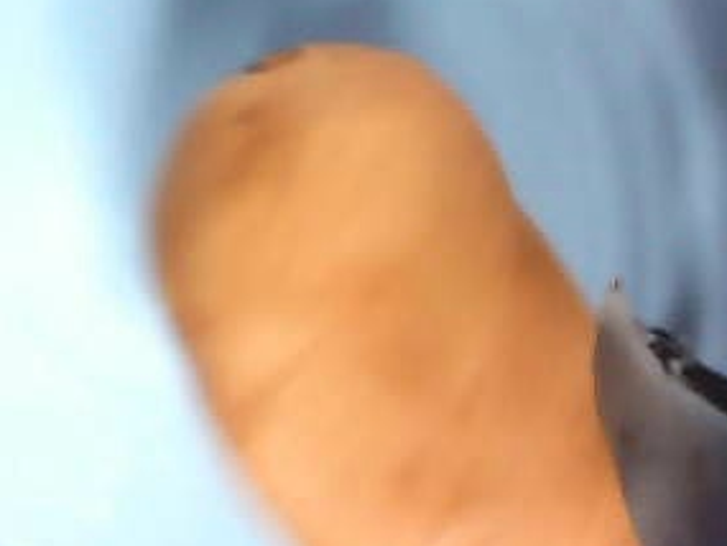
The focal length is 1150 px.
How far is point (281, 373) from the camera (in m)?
0.150
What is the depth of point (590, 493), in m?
0.151
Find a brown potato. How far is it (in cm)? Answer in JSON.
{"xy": [386, 327], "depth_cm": 15.0}
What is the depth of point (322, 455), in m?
0.150
